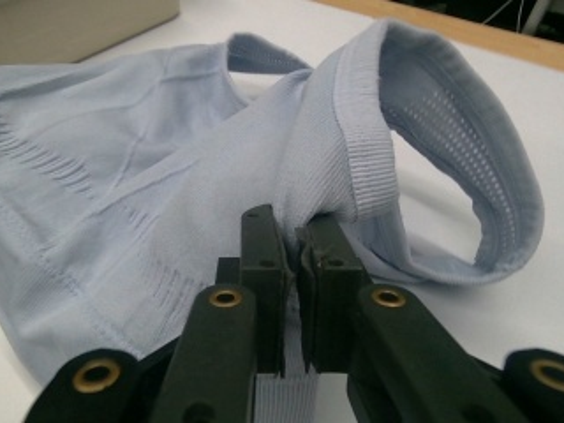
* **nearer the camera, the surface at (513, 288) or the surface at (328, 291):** The surface at (328, 291).
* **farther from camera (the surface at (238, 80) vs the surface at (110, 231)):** The surface at (238, 80).
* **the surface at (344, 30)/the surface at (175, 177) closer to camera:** The surface at (175, 177).
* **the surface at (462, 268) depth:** 19.8 cm.
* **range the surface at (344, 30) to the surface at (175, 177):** 28.9 cm.
